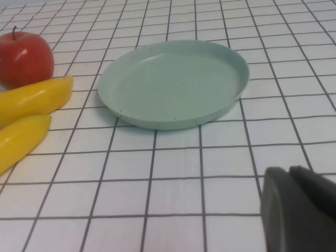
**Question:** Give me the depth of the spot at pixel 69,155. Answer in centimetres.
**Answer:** Looks like 34.3 cm.

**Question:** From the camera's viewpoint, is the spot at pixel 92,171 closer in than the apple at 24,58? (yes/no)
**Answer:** Yes

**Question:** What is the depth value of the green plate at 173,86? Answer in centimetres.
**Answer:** 42.0 cm, roughly.

